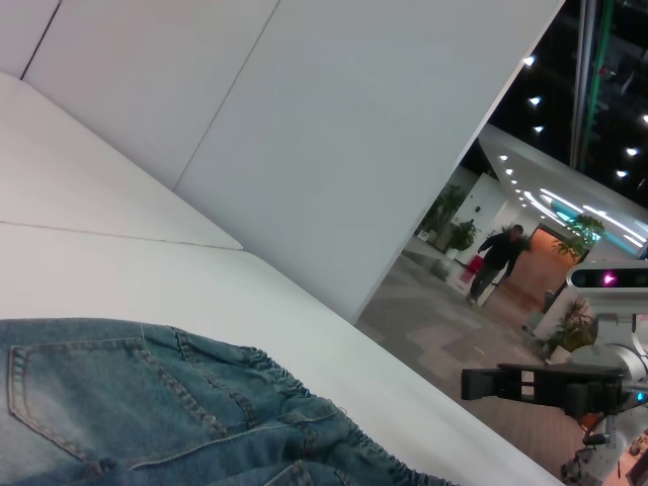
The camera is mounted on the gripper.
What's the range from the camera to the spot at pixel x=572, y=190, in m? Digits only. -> 5.146
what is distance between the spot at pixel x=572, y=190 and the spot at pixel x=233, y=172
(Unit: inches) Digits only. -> 185.6
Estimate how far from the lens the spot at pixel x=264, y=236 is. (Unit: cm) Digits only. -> 98.5
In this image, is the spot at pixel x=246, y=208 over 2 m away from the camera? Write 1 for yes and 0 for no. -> 0
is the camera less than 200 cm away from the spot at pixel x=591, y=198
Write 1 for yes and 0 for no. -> 0
